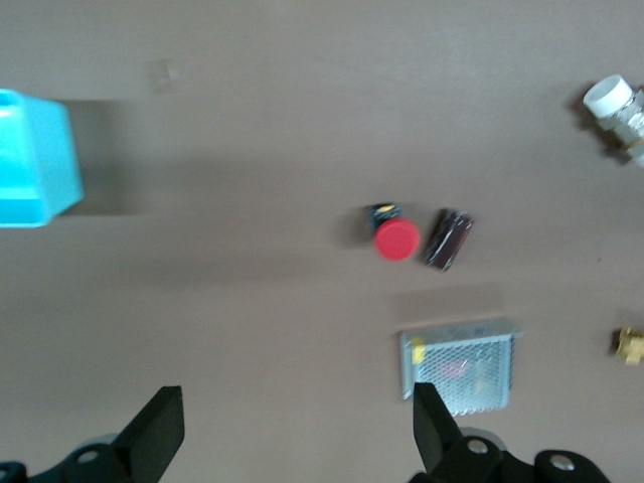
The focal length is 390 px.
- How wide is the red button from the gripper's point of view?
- 41 millimetres
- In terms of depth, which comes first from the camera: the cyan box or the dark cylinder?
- the cyan box
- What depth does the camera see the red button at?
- 342 millimetres
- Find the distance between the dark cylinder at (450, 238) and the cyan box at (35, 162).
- 379 millimetres
